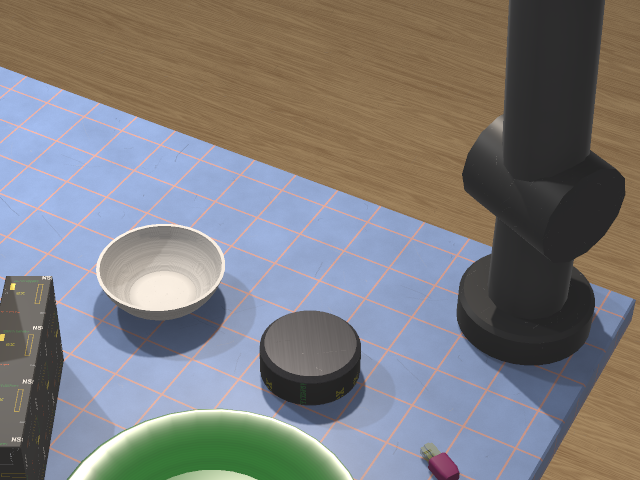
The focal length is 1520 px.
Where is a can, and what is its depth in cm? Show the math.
Location: (310, 357)
Endpoints: (260, 357), (360, 357)
Apparent span = 360 − 260 = 100 px
True span ≈ 8.3 cm
Distance from the camera = focal length × true span ÷ apparent span = 1520 × 8.3 ÷ 100 = 126.2 cm
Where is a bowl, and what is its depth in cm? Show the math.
Location: (160, 270)
Endpoints: (96, 272), (223, 272)
Apparent span = 223 − 96 = 127 px
True span ≈ 11.1 cm
Distance from the camera = focal length × true span ÷ apparent span = 1520 × 11.1 ÷ 127 = 132.9 cm
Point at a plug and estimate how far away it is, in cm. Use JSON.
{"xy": [439, 463], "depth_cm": 119.8}
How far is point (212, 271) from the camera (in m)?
1.350
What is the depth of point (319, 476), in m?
1.186
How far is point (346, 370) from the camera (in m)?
1.246
